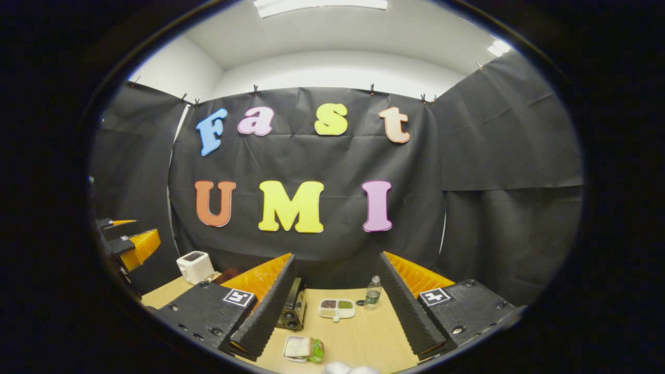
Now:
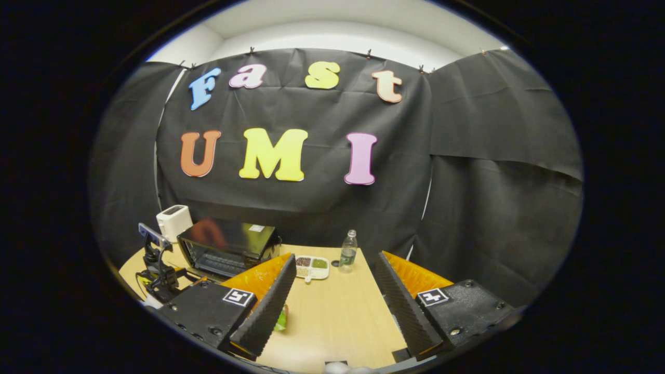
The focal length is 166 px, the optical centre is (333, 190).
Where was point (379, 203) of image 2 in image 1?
[398, 244]
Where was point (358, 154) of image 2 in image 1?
[374, 202]
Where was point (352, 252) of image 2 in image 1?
[377, 293]
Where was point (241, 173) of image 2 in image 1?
[260, 226]
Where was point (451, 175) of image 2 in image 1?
[465, 209]
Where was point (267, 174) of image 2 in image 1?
[286, 227]
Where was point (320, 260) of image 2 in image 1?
[345, 301]
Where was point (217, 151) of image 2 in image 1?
[234, 203]
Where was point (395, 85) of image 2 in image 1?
[401, 123]
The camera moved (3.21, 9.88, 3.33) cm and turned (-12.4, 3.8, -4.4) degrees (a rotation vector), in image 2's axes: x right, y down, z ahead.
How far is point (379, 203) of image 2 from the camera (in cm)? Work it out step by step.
Same point in image 1: (398, 244)
Lens distortion: too large to triangulate
Depth ≈ 84.2 cm
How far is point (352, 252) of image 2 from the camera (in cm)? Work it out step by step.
Same point in image 1: (377, 293)
Lens distortion: too large to triangulate
Depth ≈ 62.3 cm
